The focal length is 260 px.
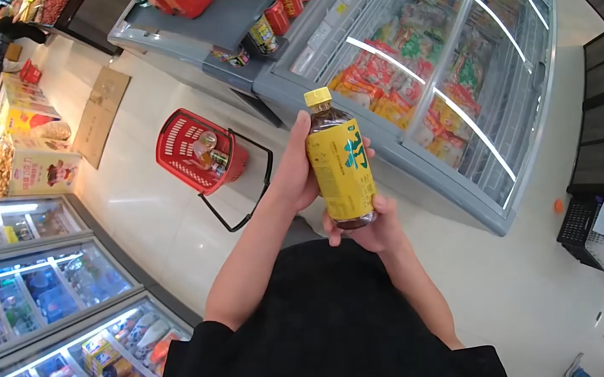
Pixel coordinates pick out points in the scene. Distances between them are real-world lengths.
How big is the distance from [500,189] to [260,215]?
0.68 metres

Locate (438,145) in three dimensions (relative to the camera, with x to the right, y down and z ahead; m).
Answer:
(0.556, -0.178, 0.952)

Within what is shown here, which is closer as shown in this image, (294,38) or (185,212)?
(294,38)

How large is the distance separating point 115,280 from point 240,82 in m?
1.76

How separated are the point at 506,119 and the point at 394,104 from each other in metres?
0.45

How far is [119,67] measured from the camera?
170.7 cm

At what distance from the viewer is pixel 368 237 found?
1.246 ft

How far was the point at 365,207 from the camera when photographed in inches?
11.84

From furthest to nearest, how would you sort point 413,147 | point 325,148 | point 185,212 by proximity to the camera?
point 185,212 > point 413,147 > point 325,148

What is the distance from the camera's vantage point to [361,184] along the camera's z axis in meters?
0.29

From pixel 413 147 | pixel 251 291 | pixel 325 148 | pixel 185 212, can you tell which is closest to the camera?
pixel 325 148

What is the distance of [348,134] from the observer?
0.28 m

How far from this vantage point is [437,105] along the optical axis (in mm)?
1005

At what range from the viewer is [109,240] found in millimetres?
1648

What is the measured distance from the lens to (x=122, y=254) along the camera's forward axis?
5.320 feet

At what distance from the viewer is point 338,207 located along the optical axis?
30.5 centimetres

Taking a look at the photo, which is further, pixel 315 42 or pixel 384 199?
pixel 315 42

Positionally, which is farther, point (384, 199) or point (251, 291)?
point (251, 291)

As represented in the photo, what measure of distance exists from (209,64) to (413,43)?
3.305 feet

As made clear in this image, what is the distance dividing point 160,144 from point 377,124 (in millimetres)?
1141

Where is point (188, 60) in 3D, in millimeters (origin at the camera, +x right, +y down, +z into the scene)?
(-341, -384, 660)

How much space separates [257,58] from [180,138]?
94.2 cm

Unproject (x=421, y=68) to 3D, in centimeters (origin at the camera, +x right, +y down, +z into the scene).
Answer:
(53.3, -54.6, 99.4)
